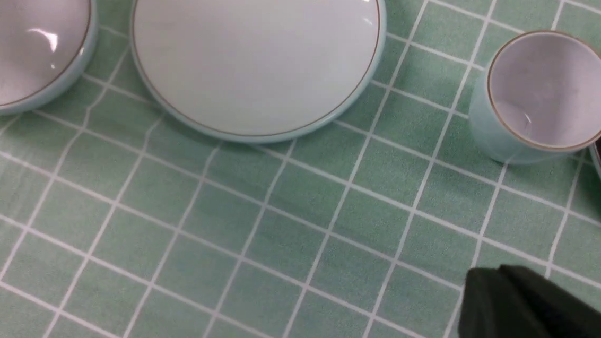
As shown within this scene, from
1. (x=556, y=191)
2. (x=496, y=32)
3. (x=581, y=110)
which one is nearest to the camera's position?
(x=581, y=110)

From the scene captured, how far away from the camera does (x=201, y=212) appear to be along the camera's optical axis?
33.3 centimetres

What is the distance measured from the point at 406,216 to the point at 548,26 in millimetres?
183

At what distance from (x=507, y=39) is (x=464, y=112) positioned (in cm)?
6.7

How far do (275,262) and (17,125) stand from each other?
0.686 ft

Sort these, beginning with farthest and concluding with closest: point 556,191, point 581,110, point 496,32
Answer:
point 496,32, point 556,191, point 581,110

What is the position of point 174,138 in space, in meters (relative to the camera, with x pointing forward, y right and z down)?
(0.347, -0.089, -0.021)

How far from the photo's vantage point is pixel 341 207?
1.082ft

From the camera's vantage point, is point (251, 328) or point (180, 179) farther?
point (180, 179)

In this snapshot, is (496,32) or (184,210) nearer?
(184,210)

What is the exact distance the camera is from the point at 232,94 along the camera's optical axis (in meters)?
0.340

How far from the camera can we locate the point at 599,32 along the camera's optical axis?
0.356m

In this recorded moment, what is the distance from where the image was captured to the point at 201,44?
13.88 inches

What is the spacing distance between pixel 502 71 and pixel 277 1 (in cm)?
16.8

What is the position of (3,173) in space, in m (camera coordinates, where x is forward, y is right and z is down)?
(0.345, -0.206, 0.003)

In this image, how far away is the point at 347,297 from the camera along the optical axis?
315 millimetres

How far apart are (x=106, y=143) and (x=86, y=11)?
0.351 ft

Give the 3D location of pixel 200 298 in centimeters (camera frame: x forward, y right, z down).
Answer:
(31.8, -6.6, 8.5)

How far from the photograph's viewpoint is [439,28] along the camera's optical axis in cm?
36.2

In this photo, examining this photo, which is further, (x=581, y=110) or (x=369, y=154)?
(x=369, y=154)

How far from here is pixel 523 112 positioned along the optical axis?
1.113ft

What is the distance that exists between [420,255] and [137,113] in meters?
0.223

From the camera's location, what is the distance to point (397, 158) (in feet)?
1.108
